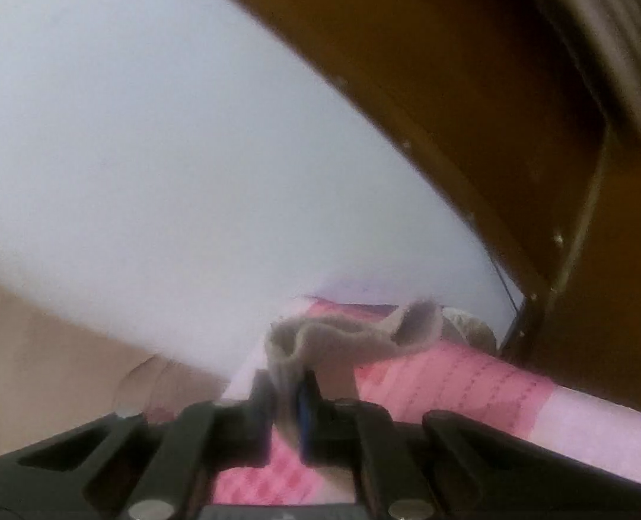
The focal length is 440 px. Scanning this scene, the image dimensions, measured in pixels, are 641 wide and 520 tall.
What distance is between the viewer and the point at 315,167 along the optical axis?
1.765ft

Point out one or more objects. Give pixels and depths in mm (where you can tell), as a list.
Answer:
- white wall (80, 88): 406 mm
- pink bedding (466, 385): 241 mm
- cream sweater fabric (335, 343)

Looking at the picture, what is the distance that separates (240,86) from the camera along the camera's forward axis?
0.49 meters

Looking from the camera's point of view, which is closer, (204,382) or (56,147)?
(56,147)

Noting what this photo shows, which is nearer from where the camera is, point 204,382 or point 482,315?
point 204,382

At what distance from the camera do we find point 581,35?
25.70 inches

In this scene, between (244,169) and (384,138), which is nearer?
(244,169)

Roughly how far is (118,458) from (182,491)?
0.058ft

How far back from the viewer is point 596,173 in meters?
0.77

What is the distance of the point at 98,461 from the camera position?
6.3 centimetres

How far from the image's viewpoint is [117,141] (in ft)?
1.41

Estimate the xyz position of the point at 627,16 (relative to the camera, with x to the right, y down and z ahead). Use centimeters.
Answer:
(61.2, -48.3, 61.6)

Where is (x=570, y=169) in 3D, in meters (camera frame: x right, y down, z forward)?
(0.486, -0.180, 0.750)

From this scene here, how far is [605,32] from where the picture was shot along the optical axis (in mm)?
628

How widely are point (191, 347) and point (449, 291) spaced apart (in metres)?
0.38

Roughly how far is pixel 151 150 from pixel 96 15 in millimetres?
183

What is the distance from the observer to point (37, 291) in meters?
0.39

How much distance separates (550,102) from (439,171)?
33.9 centimetres
